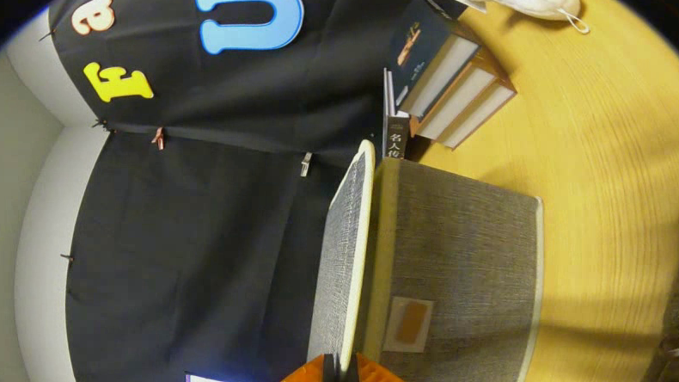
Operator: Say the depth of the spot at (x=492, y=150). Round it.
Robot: 34 cm
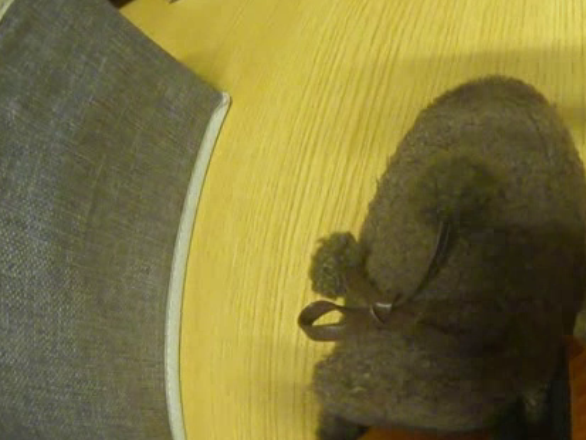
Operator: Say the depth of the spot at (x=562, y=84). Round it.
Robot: 18 cm
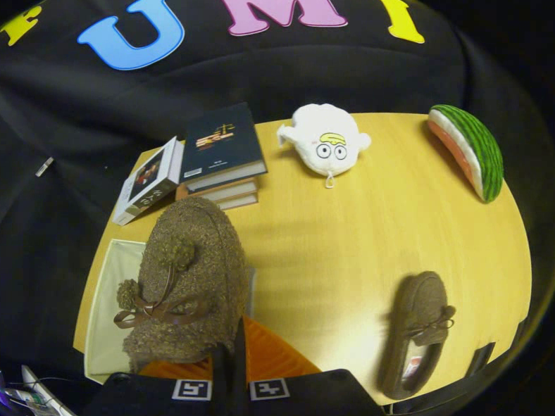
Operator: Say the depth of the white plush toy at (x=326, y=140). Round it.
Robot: 43 cm
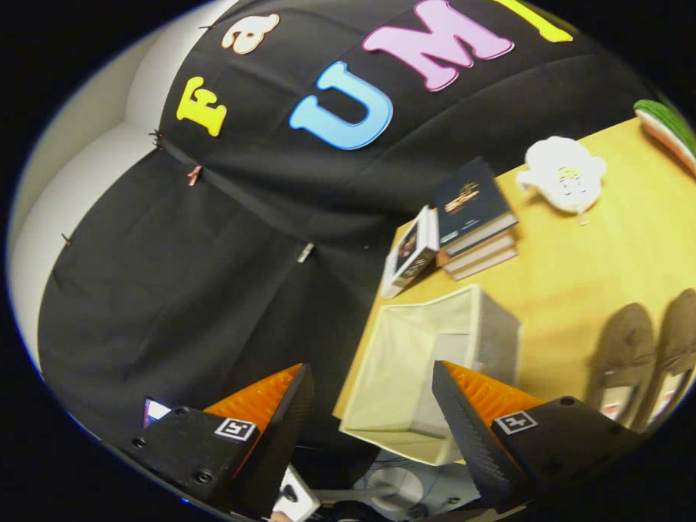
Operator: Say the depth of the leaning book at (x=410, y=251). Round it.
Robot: 59 cm
